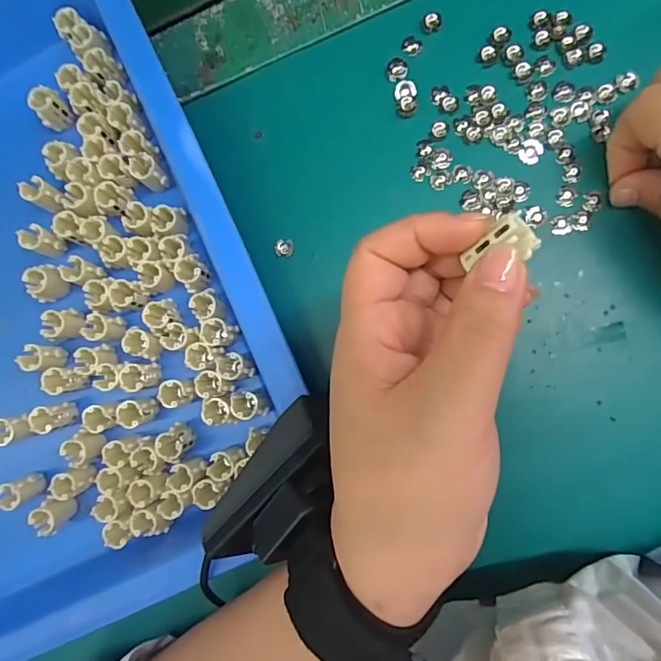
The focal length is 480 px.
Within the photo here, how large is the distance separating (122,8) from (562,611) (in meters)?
0.331

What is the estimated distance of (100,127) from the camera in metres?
0.259

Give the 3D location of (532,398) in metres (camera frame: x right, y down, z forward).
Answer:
(0.100, 0.034, 0.237)

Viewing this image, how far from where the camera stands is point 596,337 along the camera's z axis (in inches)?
9.19

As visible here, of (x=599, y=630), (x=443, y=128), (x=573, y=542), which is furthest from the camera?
(x=443, y=128)

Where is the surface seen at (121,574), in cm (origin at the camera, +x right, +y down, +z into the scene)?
(-10.7, 12.5, 24.4)

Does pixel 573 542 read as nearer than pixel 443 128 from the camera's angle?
Yes

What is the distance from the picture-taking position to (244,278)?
0.225 metres

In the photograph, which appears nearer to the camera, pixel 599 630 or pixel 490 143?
pixel 599 630

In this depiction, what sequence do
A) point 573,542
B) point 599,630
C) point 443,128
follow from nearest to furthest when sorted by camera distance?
point 599,630, point 573,542, point 443,128

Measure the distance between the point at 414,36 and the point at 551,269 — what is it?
14.4 centimetres

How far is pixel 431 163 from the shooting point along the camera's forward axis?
25.1 centimetres

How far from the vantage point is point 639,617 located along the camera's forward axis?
0.159 metres

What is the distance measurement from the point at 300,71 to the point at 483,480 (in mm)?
237

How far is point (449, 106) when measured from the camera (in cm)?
25.1

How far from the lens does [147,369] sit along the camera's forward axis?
247mm

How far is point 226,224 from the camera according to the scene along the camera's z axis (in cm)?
23.0

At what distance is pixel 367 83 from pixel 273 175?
7.1cm

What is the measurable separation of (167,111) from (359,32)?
11.4cm

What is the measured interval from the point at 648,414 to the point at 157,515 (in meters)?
0.246

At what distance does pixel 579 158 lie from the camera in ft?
0.786

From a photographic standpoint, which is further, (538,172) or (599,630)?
(538,172)

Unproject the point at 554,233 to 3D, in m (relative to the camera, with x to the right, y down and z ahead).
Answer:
(0.113, -0.049, 0.240)
